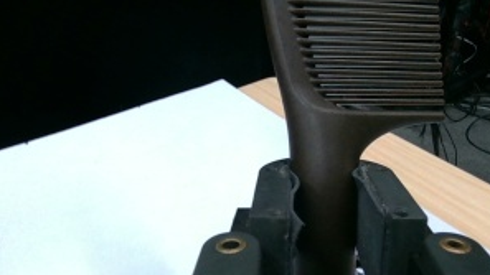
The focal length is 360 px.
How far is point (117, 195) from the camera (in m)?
0.321
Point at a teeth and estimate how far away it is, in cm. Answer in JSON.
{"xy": [365, 13], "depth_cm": 9.7}
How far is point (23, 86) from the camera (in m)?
0.543
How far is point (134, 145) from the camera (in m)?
0.380
